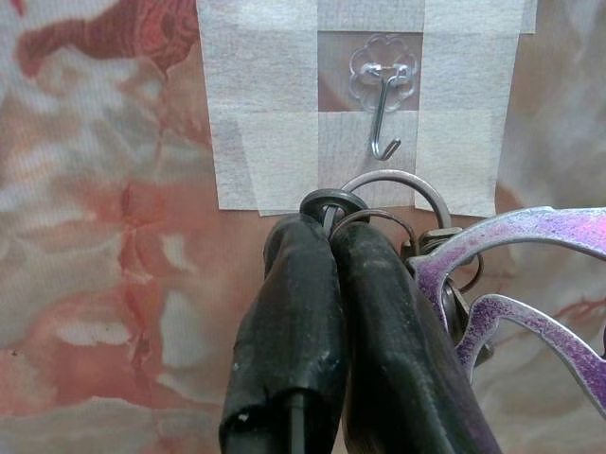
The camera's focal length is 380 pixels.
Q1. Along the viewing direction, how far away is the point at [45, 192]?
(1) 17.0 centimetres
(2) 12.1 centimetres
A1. 2

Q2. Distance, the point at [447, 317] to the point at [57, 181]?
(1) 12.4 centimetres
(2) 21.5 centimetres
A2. 1

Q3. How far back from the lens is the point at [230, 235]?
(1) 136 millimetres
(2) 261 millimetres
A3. 1

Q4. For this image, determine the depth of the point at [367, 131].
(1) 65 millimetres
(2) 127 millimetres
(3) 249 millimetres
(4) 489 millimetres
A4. 2

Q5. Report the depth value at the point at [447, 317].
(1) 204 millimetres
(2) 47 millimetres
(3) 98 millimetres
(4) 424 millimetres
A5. 3

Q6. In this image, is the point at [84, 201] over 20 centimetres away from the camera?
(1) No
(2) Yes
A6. 1

